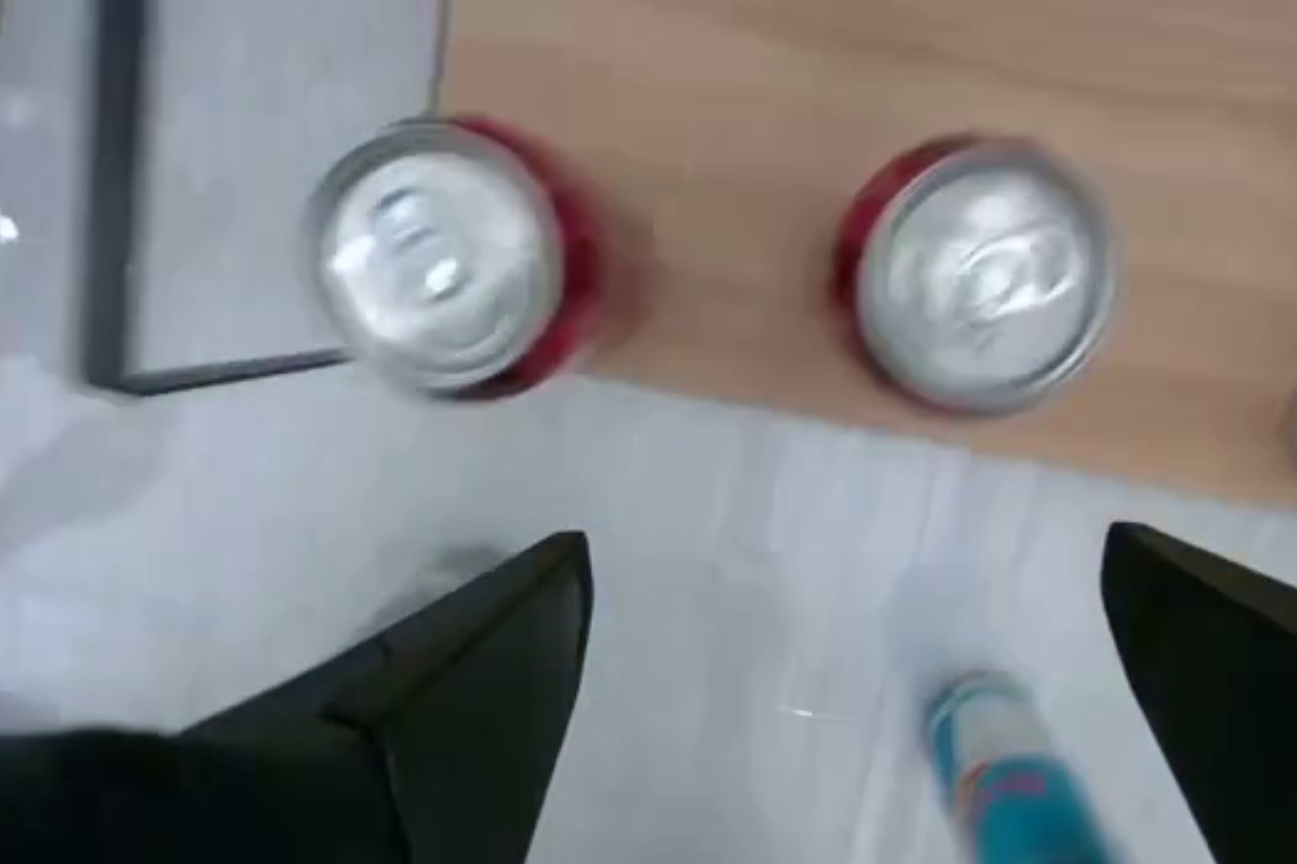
Question: Planning a pinch grasp on the Coke can seen at x=456, y=228: how wide is it? In centimetres, please. Roughly is fine.
Answer: 6 centimetres

